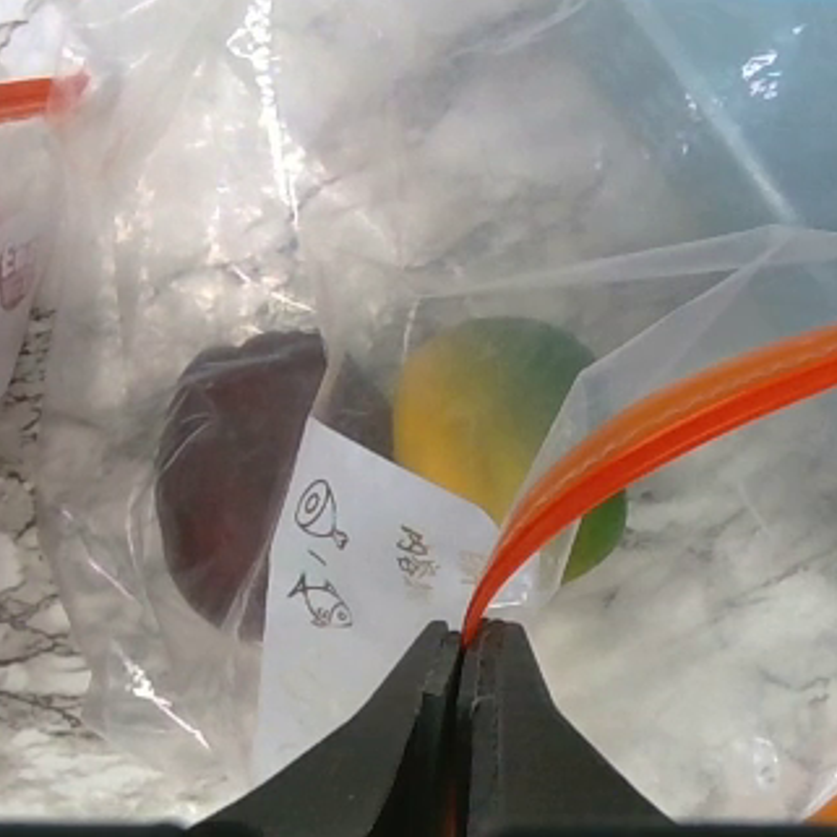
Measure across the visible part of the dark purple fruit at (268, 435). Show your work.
Actual size ≈ 8.2 cm
Edges: (168, 567), (324, 362)
Size in the image = sqrt((324 - 168)^2 + (567 - 362)^2) = 258 px
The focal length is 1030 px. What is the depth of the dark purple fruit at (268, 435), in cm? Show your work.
Distance from the camera = focal length * actual size / size in the image = 1030 * 8.2 / 258 = 32.7 cm
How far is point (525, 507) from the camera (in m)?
0.138
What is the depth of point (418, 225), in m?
0.316
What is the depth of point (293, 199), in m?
0.310
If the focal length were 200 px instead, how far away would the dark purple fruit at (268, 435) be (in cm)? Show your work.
Distance from the camera = focal length * actual size / size in the image = 200 * 8.2 / 258 = 6.4 cm
